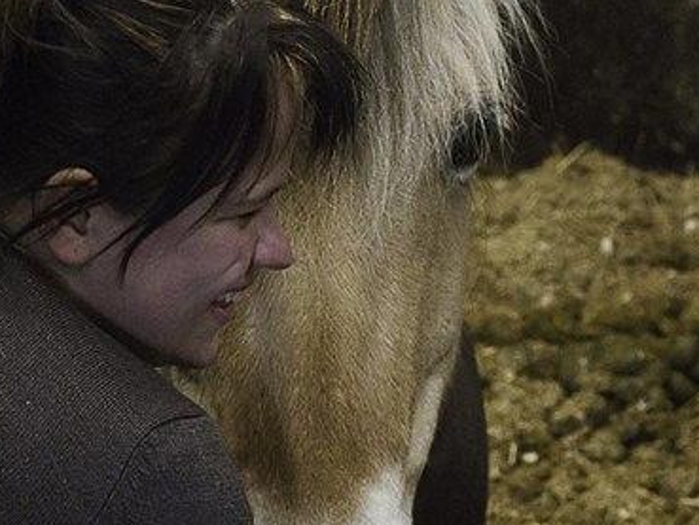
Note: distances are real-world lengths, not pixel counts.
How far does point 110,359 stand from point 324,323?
0.39 meters

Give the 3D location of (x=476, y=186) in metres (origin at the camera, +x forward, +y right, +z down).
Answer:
(2.28, 0.17, -0.10)

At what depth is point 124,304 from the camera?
4.75ft

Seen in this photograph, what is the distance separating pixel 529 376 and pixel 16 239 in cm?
217

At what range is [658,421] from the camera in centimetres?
331

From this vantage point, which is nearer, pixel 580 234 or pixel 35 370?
pixel 35 370

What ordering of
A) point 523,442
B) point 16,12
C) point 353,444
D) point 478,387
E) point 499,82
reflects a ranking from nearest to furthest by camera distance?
1. point 16,12
2. point 353,444
3. point 499,82
4. point 478,387
5. point 523,442

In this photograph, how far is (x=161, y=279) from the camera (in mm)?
1427

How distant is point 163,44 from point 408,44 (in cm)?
61

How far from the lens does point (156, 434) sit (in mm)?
1311

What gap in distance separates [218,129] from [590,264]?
2447 mm

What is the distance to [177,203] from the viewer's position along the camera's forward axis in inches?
52.9

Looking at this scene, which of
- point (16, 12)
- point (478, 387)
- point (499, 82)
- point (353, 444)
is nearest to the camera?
point (16, 12)

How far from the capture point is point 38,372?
52.5 inches

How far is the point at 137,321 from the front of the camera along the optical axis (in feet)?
4.78

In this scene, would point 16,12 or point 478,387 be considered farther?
point 478,387

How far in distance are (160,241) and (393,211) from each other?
1.64 ft

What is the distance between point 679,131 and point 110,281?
2688 millimetres

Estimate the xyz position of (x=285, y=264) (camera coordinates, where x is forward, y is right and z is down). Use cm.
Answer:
(147, -6, 0)

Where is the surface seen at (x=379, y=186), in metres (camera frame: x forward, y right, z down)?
(1.81, 0.03, -0.08)

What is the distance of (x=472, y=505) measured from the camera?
2.57m

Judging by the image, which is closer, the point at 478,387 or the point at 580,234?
the point at 478,387

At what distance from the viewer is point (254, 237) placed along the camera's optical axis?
1441 millimetres
